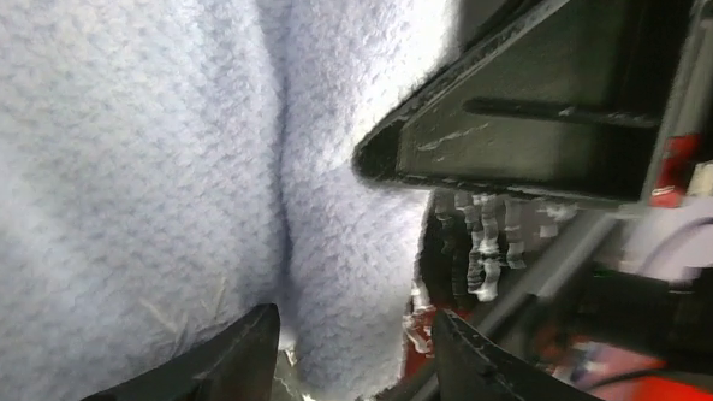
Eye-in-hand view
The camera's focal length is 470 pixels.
The left/right gap between the gripper fingers and the towel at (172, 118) measures 0.04 metres to the left.
